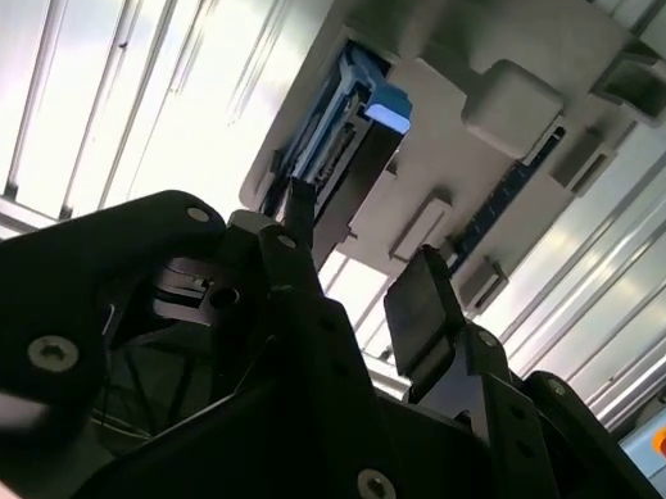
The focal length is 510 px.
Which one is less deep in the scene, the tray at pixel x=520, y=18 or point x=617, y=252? the tray at pixel x=520, y=18
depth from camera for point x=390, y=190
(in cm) ~35.8 cm
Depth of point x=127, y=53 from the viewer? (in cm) ~32.3 cm
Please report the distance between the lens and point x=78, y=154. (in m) ~0.354 m
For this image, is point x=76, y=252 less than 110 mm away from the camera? yes
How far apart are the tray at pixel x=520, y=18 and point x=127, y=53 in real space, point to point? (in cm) ~24.3 cm
